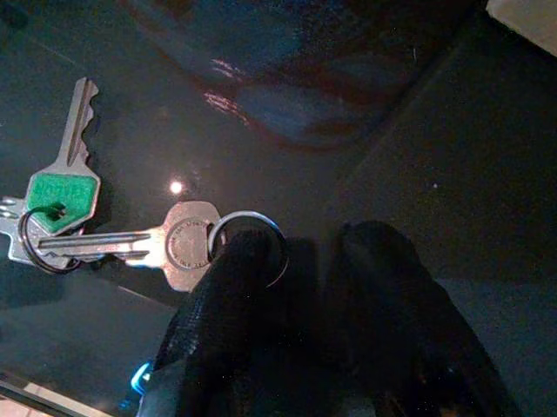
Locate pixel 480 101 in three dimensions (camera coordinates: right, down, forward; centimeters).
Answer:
(7.0, -3.6, 12.2)

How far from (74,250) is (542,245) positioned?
0.475ft

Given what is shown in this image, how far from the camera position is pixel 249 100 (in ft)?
0.40

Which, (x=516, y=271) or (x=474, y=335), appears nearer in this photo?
(x=474, y=335)

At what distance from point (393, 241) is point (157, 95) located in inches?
3.56

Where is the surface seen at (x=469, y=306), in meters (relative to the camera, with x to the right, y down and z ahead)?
(0.059, 0.032, 0.108)

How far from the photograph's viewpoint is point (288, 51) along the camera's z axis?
0.403ft

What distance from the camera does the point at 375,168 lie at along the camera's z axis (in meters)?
0.12

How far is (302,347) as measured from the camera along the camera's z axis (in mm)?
105

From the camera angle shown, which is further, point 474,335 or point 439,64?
point 439,64

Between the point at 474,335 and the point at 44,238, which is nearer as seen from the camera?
the point at 474,335

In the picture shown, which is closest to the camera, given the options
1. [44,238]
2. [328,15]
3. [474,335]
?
[474,335]

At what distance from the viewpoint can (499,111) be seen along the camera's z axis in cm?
12.1

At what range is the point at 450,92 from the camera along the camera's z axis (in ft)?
0.40

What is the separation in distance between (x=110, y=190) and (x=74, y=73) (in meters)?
0.04

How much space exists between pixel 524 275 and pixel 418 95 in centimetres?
6.8

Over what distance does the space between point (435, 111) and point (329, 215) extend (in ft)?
0.17

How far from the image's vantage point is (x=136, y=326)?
0.347 ft

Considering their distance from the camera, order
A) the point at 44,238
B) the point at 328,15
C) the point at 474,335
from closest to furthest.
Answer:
1. the point at 474,335
2. the point at 44,238
3. the point at 328,15

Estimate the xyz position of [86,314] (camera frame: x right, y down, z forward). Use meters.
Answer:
(-0.058, 0.033, 0.106)

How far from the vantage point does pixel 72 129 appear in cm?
11.1

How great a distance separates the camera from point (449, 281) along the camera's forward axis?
0.11 m

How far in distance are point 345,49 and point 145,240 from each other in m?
0.09
